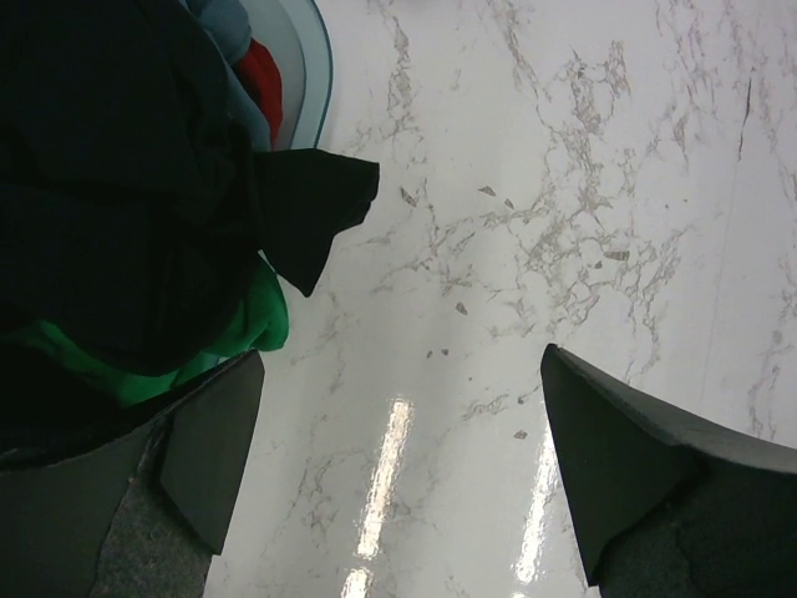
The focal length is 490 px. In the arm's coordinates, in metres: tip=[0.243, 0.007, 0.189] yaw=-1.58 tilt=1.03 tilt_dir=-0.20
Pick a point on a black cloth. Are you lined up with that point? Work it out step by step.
Black cloth: at (142, 206)
Spot straight below the gripper: (320, 361)
Error right in the picture ≈ -0.079 m
Error up in the picture ≈ 0.051 m
Picture right, in the arm's axes = (cos(yaw), sin(yaw)) = (cos(-1.58), sin(-1.58)) = (-0.009, -1.000)
Picture up, in the arm's axes = (-sin(yaw), cos(yaw)) = (1.000, -0.009)
Move = error right × picture right + error up × picture up = -0.079 × (-0.009, -1.000) + 0.051 × (1.000, -0.009) = (0.052, 0.079) m
Target = tip + move = (0.243, 0.007) + (0.052, 0.079) = (0.295, 0.086) m
Distance to move = √(0.052² + 0.079²) = 0.095 m
Lined up (within 0.02 m)? 0.095 ≥ 0.02, so no
